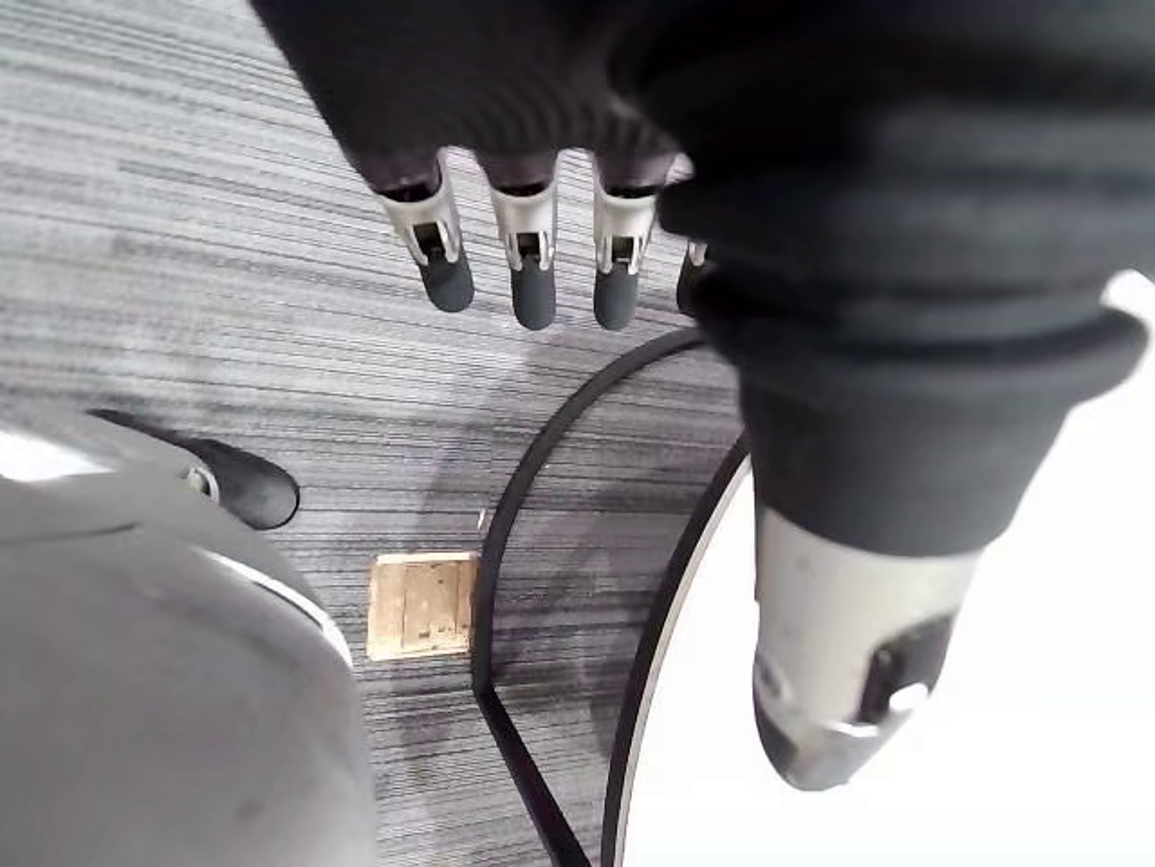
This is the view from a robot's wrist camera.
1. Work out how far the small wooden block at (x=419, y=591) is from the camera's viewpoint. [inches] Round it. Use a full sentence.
From where the picture was taken, the small wooden block at (x=419, y=591) is about 22 inches away.
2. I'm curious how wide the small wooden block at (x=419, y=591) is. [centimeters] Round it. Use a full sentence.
Measured across, the small wooden block at (x=419, y=591) comes to 10 centimeters.
